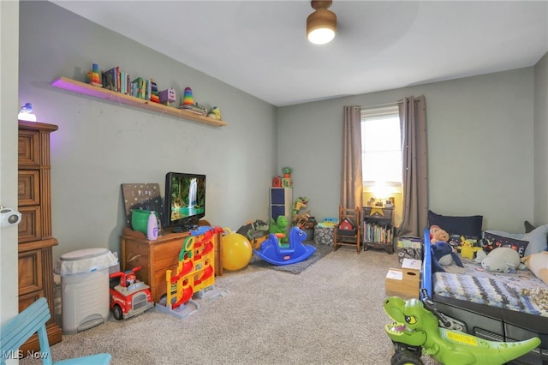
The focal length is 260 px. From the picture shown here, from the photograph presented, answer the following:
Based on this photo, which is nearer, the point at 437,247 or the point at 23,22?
the point at 23,22

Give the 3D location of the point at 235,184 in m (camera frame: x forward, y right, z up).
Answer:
(3.96, -0.59, -0.03)

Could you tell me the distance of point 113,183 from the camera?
241cm

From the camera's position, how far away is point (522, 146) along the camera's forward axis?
3262 millimetres

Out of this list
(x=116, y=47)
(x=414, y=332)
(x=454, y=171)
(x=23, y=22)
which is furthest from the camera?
(x=454, y=171)

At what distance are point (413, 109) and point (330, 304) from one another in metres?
3.08

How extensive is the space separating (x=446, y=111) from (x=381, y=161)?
1099 mm

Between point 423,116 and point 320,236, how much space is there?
7.81ft

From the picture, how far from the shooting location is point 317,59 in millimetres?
2992

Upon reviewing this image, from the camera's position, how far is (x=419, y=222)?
3791mm

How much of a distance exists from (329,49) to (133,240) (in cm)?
274

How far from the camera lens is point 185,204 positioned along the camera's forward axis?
2.74 meters

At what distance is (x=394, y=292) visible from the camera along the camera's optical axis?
2.49 meters

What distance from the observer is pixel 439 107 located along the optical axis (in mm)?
3705

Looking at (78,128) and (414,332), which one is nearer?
(414,332)

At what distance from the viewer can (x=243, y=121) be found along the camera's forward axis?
410cm

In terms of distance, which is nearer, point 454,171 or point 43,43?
point 43,43

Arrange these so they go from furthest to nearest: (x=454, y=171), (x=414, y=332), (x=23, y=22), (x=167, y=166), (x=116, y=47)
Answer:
(x=454, y=171) → (x=167, y=166) → (x=116, y=47) → (x=23, y=22) → (x=414, y=332)

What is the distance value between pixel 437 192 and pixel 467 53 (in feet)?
5.96

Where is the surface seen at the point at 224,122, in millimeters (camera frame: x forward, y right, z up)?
(3586, -687, 842)

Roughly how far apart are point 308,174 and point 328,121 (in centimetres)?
101

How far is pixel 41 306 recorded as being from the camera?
110 centimetres

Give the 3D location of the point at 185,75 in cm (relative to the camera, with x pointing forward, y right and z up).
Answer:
(309, -107, 128)
